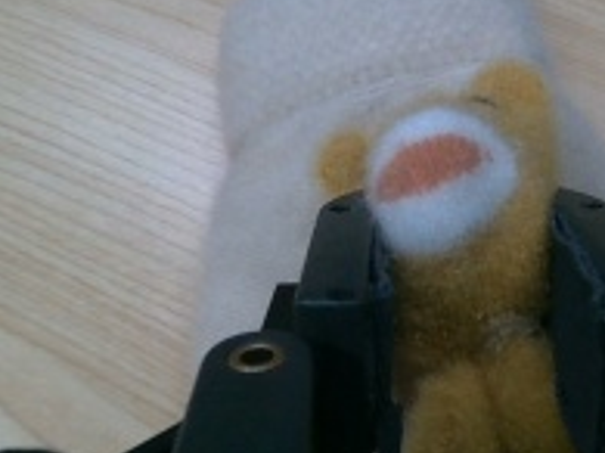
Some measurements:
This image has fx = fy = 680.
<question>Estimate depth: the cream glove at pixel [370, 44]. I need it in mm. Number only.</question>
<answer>127</answer>
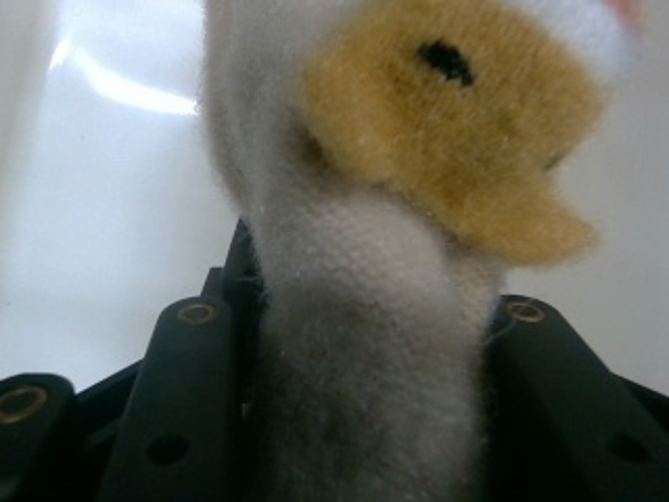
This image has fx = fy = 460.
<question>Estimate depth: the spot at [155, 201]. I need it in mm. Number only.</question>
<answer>176</answer>
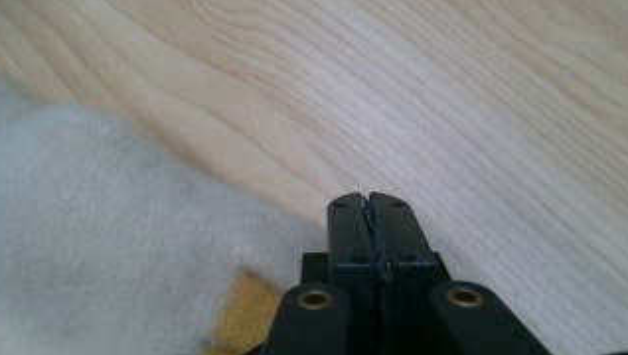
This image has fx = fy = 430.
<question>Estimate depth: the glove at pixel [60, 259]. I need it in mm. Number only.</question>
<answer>96</answer>
